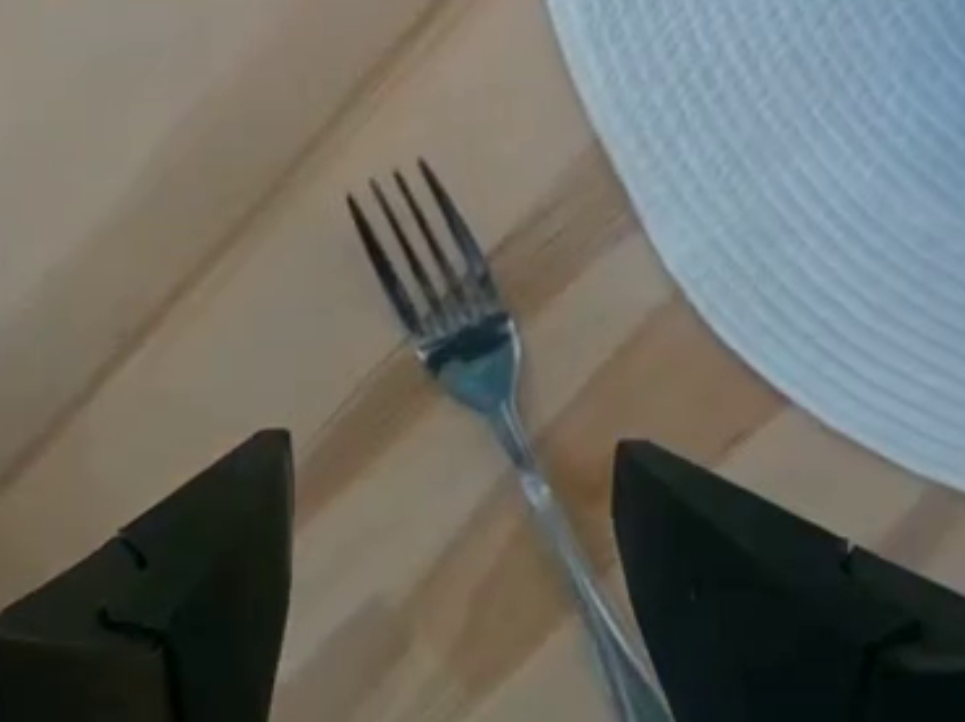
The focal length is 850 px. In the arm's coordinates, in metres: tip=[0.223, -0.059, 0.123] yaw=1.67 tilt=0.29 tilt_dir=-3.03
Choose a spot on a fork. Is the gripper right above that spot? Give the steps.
Fork: pixel (462, 329)
Going straight down, the gripper lands at: (424, 375)
Gap right in the picture ≈ 0.011 m
Gap up in the picture ≈ 0.013 m
Picture right, in the arm's axes = (cos(yaw), sin(yaw)) = (cos(1.67), sin(1.67)) = (-0.099, 0.995)
Picture up, in the arm's axes = (-sin(yaw), cos(yaw)) = (-0.995, -0.099)
Move = gap right × picture right + gap up × picture up = 0.011 × (-0.099, 0.995) + 0.013 × (-0.995, -0.099) = (-0.014, 0.010) m
Goal = tip + move = (0.223, -0.059) + (-0.014, 0.010) = (0.209, -0.049) m
Length of the move = √((-0.014)² + 0.010²) = 0.017 m
Lined up (within 0.02 m)? 0.017 < 0.02, so yes
